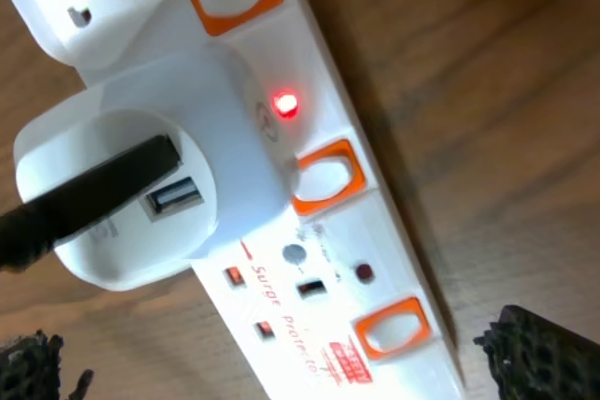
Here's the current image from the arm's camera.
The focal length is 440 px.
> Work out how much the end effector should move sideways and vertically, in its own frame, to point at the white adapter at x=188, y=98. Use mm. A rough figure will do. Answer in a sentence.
Move the gripper 14 millimeters to the left and 53 millimeters up.
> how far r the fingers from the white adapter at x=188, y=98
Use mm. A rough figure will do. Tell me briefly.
roughly 57 millimeters
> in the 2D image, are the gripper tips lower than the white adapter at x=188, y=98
Yes.
